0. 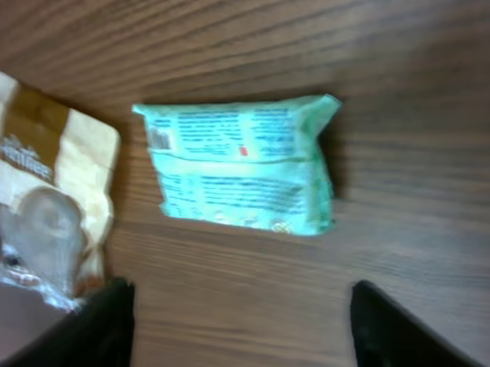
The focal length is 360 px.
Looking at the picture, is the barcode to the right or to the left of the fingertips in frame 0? left
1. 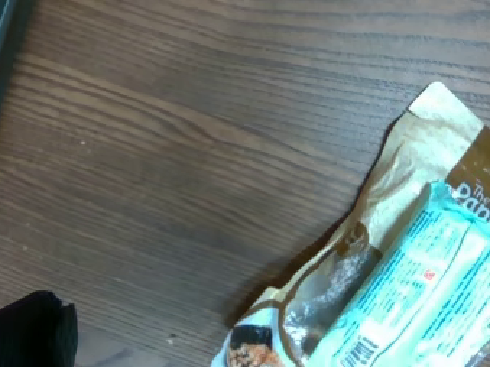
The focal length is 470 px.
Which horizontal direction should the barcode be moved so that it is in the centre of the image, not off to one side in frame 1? left
